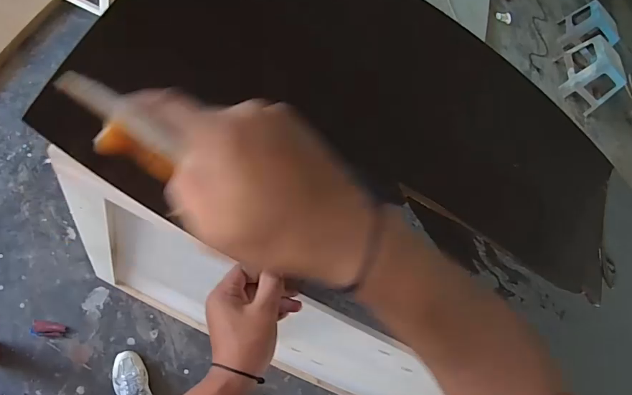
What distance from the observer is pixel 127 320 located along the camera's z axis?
1245mm

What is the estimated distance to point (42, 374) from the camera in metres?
1.07

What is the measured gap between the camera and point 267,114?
21.6cm

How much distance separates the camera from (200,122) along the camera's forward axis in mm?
198
